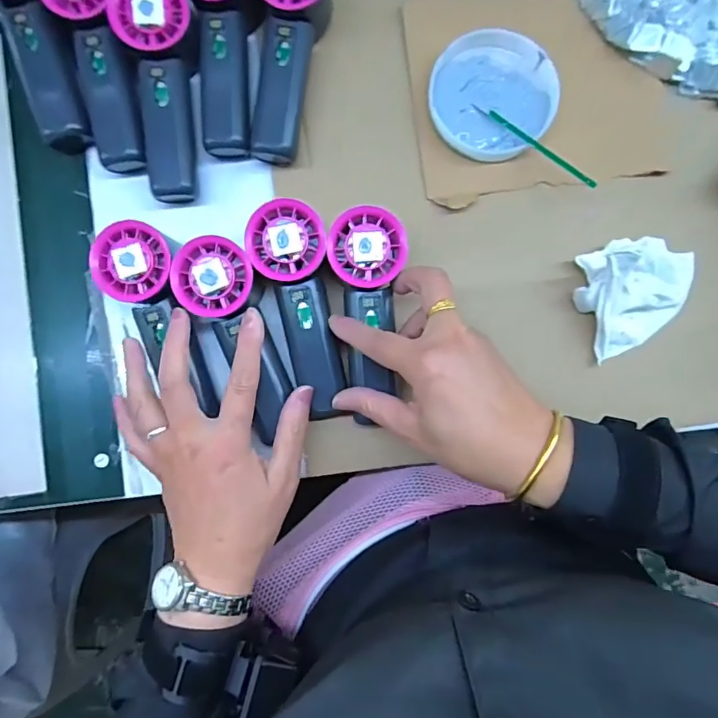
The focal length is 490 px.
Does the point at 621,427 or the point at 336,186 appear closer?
the point at 621,427

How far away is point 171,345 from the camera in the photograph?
0.335 m

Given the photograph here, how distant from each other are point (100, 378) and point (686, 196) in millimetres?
508

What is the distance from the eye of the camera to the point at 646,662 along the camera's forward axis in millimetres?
190

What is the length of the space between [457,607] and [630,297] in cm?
27.3

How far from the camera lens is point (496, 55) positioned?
1.322 ft

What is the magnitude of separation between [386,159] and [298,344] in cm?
17.4

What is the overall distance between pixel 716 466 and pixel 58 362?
1.508 ft

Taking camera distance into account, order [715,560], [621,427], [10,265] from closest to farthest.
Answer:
[715,560]
[621,427]
[10,265]

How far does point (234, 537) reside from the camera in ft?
1.050

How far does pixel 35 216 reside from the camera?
403mm

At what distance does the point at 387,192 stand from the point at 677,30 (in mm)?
260

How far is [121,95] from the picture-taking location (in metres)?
0.377

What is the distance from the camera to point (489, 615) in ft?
0.749

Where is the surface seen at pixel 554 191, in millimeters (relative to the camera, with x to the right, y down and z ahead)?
(159, -136, 401)

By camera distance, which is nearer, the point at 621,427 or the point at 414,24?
the point at 621,427

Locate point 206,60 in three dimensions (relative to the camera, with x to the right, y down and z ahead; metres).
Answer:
(-0.117, -0.229, 0.378)

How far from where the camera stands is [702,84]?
0.404 m

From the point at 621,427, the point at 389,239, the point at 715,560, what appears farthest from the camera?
the point at 389,239

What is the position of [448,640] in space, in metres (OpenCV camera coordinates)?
(0.041, 0.127, 0.223)

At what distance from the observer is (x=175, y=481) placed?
33.7cm

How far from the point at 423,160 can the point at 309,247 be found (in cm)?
13.3
